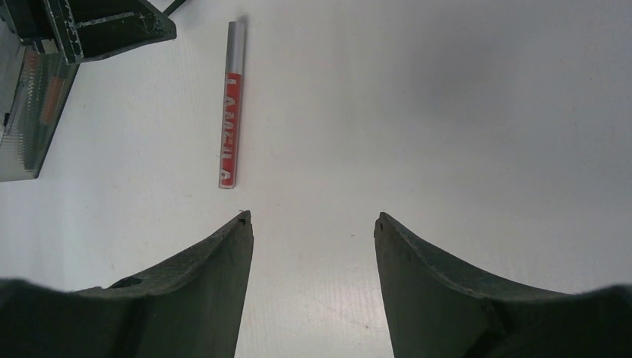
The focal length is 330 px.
Question: Can you measure the spot at <376, 329> to the spot at <439, 219>?
a. 50 mm
b. 89 mm
Answer: b. 89 mm

Question: Would you say the spot at <397, 52> lies more than 400 mm from where the camera is?
a. Yes
b. No
Answer: b. No

Question: How far is the spot at <294, 174> from me, looking through this camera?
a. 461 mm
b. 249 mm
Answer: b. 249 mm

Question: Quick one: how much further out is the spot at <301, 179> than the spot at <439, 219>?
a. 46 mm
b. 32 mm
c. 23 mm
Answer: a. 46 mm

